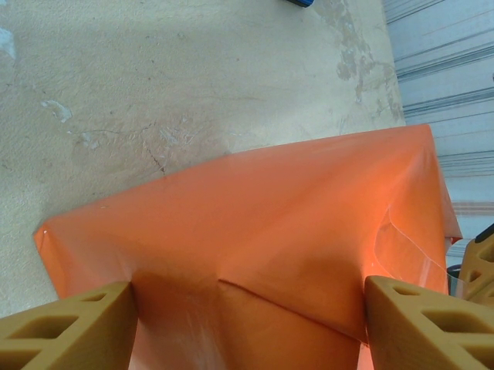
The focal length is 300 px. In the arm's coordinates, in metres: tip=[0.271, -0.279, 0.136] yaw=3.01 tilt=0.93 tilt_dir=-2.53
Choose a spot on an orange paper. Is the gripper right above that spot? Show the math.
Orange paper: pixel (248, 250)
Spot straight below the gripper: (246, 292)
Error right in the image ≈ -0.020 m
Error up in the image ≈ 0.015 m
Image right, in the arm's axes = (cos(yaw), sin(yaw)) = (cos(3.01), sin(3.01)) = (-0.991, 0.131)
Image up, in the arm's axes = (-sin(yaw), cos(yaw)) = (-0.131, -0.991)
Move = error right × image right + error up × image up = -0.020 × (-0.991, 0.131) + 0.015 × (-0.131, -0.991) = (0.018, -0.017) m
Goal = tip + move = (0.271, -0.279) + (0.018, -0.017) = (0.289, -0.296) m
Distance to move = √(0.018² + (-0.017)²) = 0.025 m
Lined up (within 0.02 m)? 0.025 ≥ 0.02, so no
